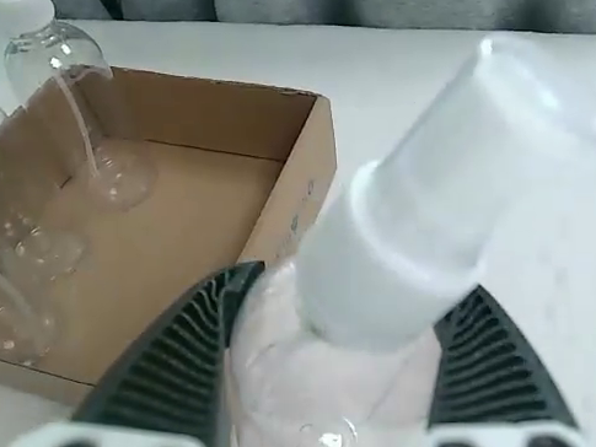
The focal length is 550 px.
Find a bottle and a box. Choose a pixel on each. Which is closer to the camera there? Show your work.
Bottle: at (52, 58), depth ≈ 24.4 cm
Box: at (243, 152), depth ≈ 33.3 cm
Compare the depths: 24.4 < 33.3
Closer: bottle
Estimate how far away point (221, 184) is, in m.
0.323
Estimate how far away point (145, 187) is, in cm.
32.1
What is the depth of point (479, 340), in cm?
10.3
